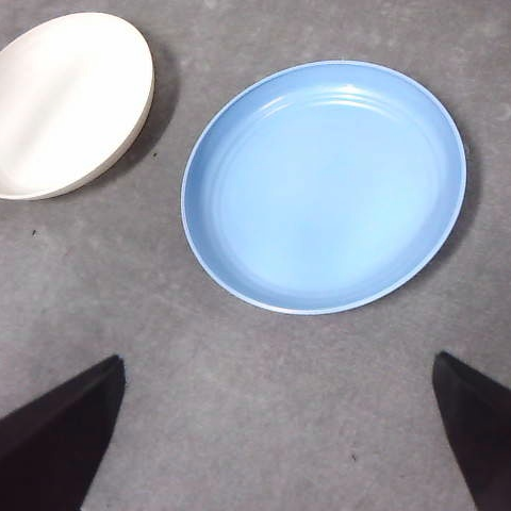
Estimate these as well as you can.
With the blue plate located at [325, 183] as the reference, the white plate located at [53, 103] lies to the left in the picture.
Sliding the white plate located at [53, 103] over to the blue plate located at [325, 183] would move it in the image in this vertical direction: down.
